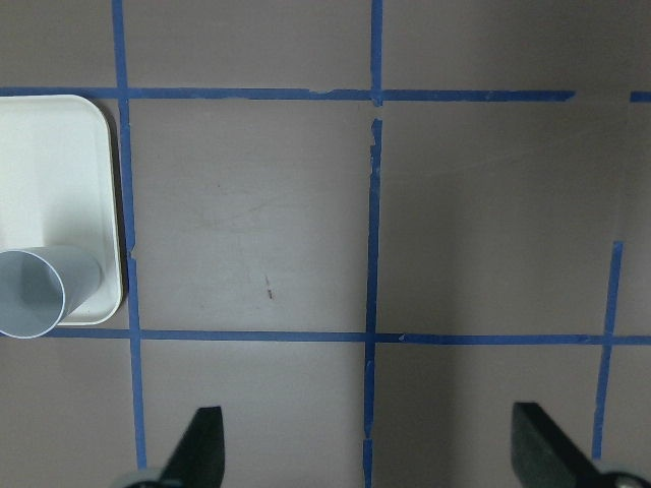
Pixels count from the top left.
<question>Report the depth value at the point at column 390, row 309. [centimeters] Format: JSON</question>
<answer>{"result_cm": 47.7}</answer>
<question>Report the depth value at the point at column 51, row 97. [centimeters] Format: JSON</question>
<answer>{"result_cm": 43.6}</answer>
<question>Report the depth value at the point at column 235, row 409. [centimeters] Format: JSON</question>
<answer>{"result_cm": 49.6}</answer>
